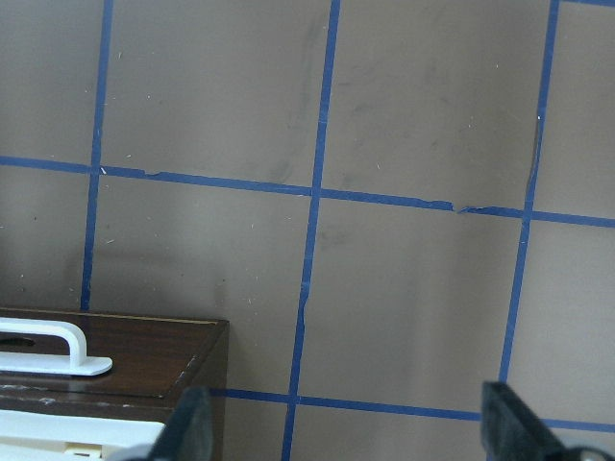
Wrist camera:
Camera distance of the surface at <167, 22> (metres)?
0.478m
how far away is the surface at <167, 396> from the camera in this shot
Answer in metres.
0.314m
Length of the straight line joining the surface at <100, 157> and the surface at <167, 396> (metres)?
0.294m
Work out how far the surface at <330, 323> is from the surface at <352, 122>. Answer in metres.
0.225m
